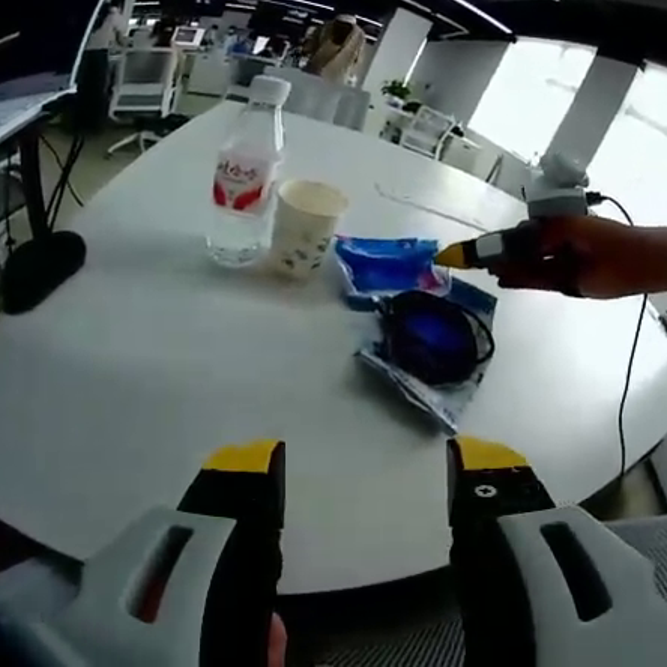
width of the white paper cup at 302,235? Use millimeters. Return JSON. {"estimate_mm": 53}
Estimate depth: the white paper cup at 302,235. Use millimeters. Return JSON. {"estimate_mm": 262}
